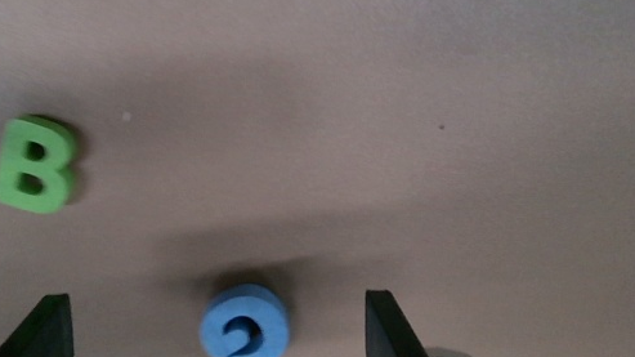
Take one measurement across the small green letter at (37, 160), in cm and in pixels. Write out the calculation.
Real span ≈ 3.3 cm
Opposite edges: (25, 210), (48, 120)
Apparent span = √((48 - 25)² + (210 - 120)²) = 93 px
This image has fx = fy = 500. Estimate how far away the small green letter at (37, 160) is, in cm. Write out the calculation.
Depth = focal length · real span / apparent span = 500 · 3.3 / 93 = 17.7 cm
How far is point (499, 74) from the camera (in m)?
0.17
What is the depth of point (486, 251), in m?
0.18
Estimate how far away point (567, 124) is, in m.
0.17
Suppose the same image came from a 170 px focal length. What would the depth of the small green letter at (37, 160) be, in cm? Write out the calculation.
Depth = focal length · real span / apparent span = 170 · 3.3 / 93 = 6.0 cm
